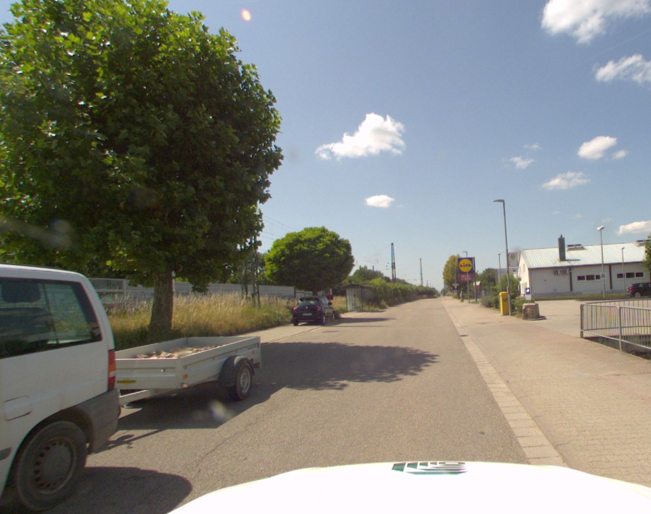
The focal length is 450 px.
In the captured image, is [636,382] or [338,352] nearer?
[636,382]

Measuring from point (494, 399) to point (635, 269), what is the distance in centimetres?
5777

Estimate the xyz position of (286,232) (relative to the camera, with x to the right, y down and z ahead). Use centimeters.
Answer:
(-201, -140, 2838)

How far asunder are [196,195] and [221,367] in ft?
20.9

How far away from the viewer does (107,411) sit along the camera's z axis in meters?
4.39

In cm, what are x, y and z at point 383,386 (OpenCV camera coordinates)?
(98, 211, 721)

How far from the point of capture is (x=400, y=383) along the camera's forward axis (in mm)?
7302

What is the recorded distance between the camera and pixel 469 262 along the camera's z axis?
54.2m

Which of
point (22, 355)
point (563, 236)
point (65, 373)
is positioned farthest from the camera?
point (563, 236)

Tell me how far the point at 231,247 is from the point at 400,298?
65.0 m

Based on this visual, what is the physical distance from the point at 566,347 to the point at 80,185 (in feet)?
39.5

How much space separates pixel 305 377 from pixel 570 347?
248 inches

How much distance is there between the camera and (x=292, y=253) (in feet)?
91.2

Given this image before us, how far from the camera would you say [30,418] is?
3.63m

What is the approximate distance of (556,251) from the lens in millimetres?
59625

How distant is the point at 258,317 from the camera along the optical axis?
22479 millimetres

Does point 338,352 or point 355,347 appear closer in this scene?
point 338,352

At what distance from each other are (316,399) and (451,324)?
14.7m

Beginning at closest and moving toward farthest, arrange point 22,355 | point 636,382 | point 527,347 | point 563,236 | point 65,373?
point 22,355
point 65,373
point 636,382
point 527,347
point 563,236

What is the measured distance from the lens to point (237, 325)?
20.0m

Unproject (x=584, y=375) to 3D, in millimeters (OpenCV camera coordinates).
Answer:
(4277, 1934, 6589)

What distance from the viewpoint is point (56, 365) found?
3893mm

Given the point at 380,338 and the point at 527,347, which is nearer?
the point at 527,347
